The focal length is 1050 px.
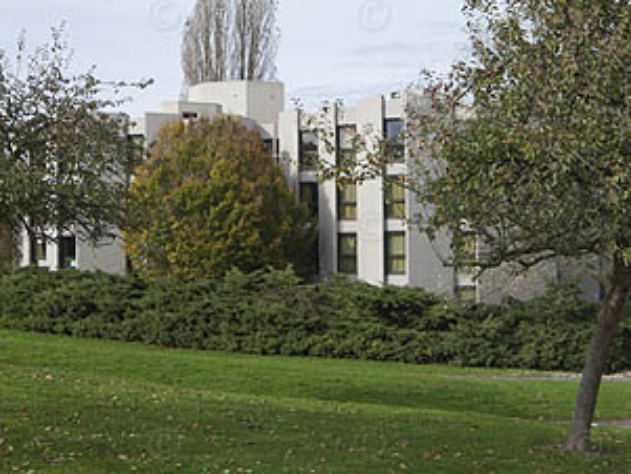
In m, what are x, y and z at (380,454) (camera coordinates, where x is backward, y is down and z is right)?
(-13.43, 2.80, 0.84)

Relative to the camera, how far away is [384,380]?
83.1 feet

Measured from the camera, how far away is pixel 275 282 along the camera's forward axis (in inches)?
1414

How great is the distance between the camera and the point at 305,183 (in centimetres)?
5128

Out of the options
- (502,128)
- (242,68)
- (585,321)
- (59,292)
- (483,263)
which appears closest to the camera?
(502,128)

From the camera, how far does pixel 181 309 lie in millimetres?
35992

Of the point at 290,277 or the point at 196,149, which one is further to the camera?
the point at 196,149

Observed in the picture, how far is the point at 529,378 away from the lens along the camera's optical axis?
2807cm

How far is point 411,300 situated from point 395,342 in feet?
5.74

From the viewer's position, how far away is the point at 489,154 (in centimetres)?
1203

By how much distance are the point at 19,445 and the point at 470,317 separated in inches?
895

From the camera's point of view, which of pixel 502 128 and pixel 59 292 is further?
pixel 59 292

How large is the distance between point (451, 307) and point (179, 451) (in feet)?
72.4

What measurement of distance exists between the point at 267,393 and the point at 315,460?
11.9 m

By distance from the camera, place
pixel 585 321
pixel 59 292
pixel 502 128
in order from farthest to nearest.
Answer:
pixel 59 292
pixel 585 321
pixel 502 128

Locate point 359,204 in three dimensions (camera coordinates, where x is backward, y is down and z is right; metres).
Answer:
(-49.08, -1.52, 2.07)

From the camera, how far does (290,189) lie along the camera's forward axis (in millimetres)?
48864

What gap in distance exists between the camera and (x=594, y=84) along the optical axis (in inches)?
462

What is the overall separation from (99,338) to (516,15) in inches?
1070

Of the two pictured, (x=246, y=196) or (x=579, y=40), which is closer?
(x=579, y=40)

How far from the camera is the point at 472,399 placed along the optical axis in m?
23.0

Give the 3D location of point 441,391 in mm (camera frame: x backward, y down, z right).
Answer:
(-23951, 3549, 2897)

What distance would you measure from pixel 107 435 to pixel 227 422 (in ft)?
6.91
